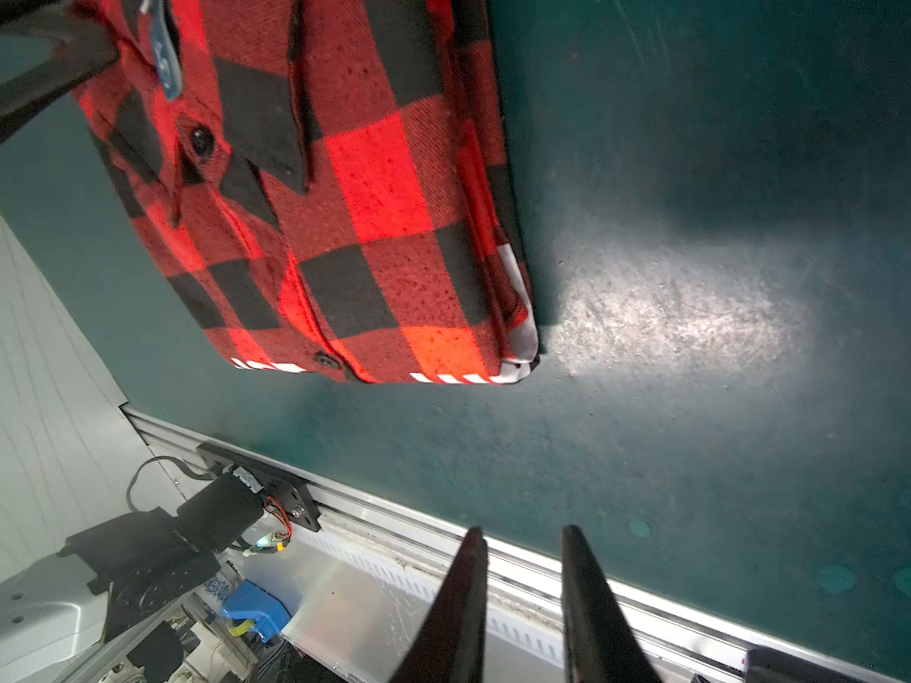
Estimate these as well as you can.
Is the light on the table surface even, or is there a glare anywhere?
There's a bright glare on the right side.
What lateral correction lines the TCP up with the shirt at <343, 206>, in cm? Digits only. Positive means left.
6.5
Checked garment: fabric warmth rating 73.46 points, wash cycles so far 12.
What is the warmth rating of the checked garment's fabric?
73.46 points
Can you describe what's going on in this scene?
A folded red and black checked garment with buttons lies on a dark green tabletop. Dark gripper fingers reach in from the bottom edge, and another dark piece of equipment shows at the upper left. Along the lower left, past a metal rail at the table's edge, there is some machinery with cables and a blue object.
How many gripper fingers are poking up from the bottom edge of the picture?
Two dark gripper fingers are poking up from the bottom edge.
